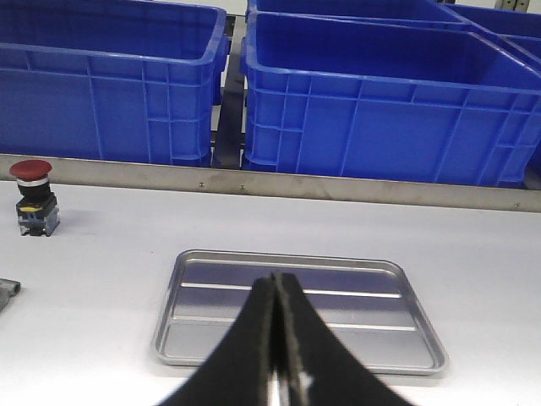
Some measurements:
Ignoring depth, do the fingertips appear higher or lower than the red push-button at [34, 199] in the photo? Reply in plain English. In the photo, the fingertips appear lower than the red push-button at [34, 199].
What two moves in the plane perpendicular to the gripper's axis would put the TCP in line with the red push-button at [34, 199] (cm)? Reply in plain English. Move 25.1 centimetres to the left and 8.9 centimetres down.
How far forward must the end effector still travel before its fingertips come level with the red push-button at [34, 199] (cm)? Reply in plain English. Approximately 31.1 centimetres.
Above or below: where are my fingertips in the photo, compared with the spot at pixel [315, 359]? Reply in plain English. The fingertips appear above the spot at pixel [315, 359] in the photo.
